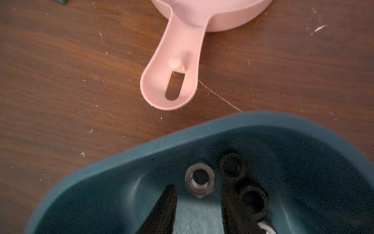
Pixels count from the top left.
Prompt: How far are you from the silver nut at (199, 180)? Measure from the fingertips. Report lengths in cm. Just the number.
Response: 1.8

